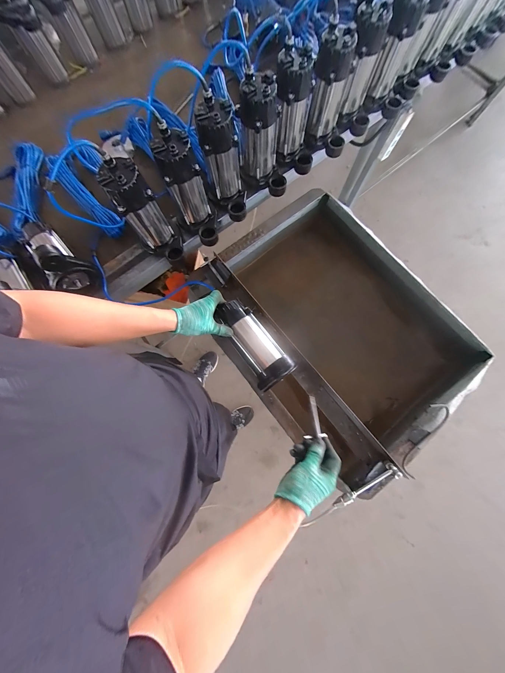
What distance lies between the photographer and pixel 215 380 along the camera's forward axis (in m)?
1.421

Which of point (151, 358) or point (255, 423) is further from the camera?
point (255, 423)

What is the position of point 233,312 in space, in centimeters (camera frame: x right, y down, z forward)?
(-4.8, -6.0, 56.3)

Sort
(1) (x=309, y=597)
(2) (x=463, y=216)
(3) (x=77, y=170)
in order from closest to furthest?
(3) (x=77, y=170) → (1) (x=309, y=597) → (2) (x=463, y=216)

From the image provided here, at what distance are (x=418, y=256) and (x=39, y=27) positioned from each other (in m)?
2.234

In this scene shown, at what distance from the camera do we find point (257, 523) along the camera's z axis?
375 millimetres

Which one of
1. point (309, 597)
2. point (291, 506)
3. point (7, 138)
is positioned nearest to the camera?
point (291, 506)

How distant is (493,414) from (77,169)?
228.6 cm

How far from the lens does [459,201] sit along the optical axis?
1.659m

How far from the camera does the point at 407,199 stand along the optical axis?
5.366 feet

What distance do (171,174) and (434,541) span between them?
250.0cm

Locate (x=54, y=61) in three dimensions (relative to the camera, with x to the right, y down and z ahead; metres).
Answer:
(-0.749, -1.041, 0.845)

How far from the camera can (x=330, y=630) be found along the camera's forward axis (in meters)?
1.351

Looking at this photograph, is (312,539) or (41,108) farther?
(312,539)

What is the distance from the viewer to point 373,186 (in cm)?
157.5

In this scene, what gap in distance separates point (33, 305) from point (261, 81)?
68.7cm

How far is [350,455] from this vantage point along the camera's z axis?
66.6cm

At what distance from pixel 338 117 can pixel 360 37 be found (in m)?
0.164

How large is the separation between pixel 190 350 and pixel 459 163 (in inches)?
96.44

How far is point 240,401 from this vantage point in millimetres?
1374

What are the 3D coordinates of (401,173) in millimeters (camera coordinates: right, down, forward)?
(1052, -1151, 1569)

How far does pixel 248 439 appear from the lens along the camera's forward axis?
4.323 ft

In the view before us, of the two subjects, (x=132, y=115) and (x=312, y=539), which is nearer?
(x=132, y=115)
